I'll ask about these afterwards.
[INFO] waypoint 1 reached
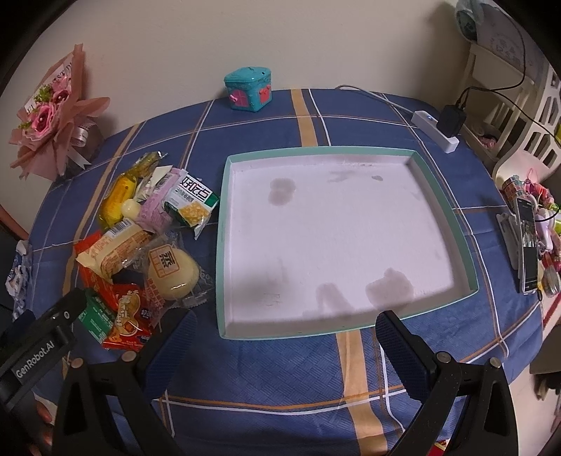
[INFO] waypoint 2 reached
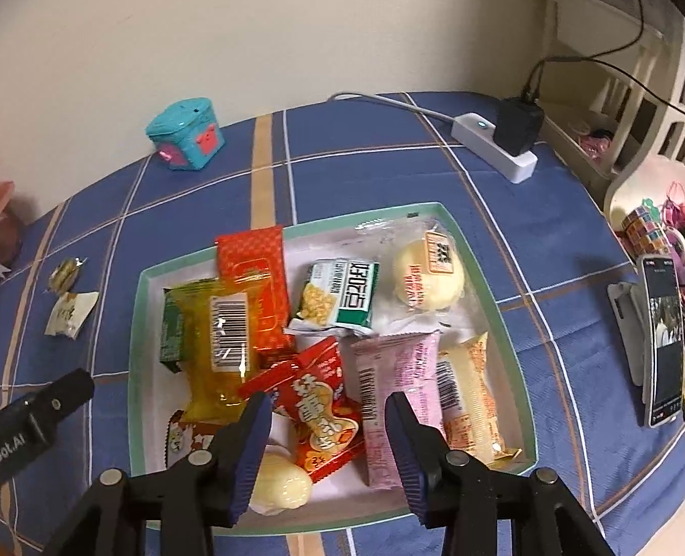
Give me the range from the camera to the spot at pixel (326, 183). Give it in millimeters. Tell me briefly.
Its depth is about 334 mm.
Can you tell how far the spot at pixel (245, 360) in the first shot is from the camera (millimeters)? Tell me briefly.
It's roughly 188 mm from the lens.
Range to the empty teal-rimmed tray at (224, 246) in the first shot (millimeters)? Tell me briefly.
That's 223 mm.
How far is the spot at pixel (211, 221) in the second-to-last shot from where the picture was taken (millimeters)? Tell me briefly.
The camera is 261 mm from the spot at pixel (211, 221) in the second-to-last shot.
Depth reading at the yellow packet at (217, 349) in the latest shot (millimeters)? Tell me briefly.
That's 180 mm.
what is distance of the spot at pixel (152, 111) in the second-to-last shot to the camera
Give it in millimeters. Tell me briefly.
About 413 mm.
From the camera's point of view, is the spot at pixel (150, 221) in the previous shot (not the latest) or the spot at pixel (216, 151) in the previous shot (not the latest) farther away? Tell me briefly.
That would be the spot at pixel (216, 151) in the previous shot (not the latest).
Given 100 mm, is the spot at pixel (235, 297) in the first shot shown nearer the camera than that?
no
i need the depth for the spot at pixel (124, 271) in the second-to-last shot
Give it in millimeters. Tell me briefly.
Estimated at 236 mm.
